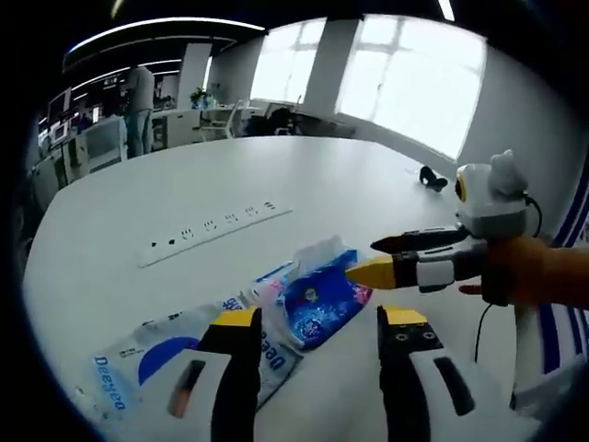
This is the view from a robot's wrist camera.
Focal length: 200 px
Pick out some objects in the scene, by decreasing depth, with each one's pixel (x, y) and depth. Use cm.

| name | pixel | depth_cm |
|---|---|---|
| green potted plant | [199, 98] | 208.7 |
| white chair | [229, 128] | 199.7 |
| white power strip | [155, 250] | 21.6 |
| blue tissue pack | [322, 300] | 21.2 |

